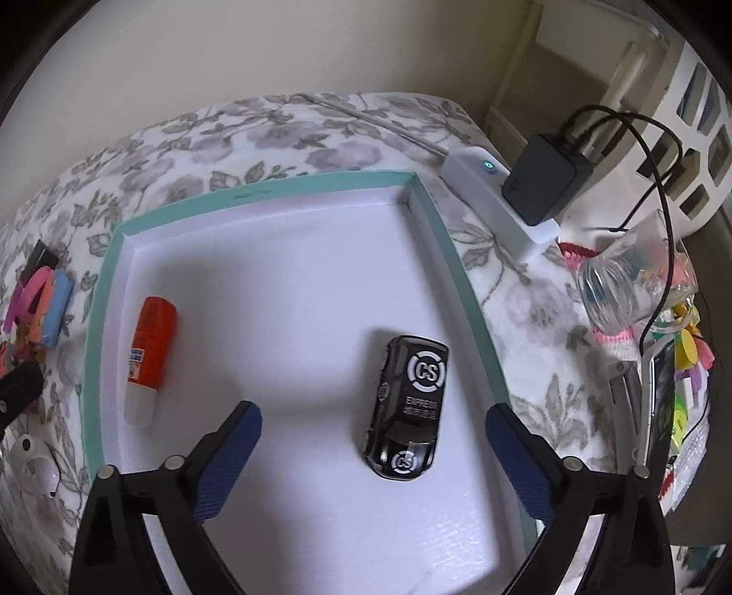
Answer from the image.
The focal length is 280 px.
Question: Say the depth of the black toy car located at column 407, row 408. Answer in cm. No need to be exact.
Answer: 12cm.

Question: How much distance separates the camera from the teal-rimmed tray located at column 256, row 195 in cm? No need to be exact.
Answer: 17cm from the camera.

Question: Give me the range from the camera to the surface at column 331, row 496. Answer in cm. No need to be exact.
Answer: Roughly 12cm from the viewpoint.

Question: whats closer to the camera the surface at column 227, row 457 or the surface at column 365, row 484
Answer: The surface at column 227, row 457, by the look of it.

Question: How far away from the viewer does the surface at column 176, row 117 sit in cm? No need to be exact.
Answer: Its depth is about 25cm.

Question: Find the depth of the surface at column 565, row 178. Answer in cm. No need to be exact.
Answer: Looks like 13cm.

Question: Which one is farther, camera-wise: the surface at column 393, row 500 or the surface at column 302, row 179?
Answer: My answer is the surface at column 302, row 179.

